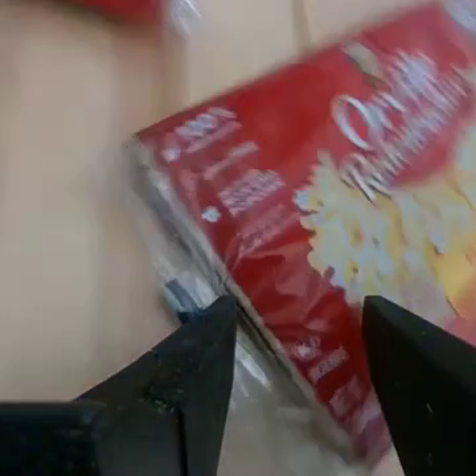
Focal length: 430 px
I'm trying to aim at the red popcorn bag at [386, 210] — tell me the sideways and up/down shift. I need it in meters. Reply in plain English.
The horizontal and vertical correction to target the red popcorn bag at [386, 210] is 0.026 meters right and 0.021 meters up.
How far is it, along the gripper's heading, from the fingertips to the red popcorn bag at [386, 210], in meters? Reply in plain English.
The along-axis distance from the fingertips to the red popcorn bag at [386, 210] works out to 0.019 meters.
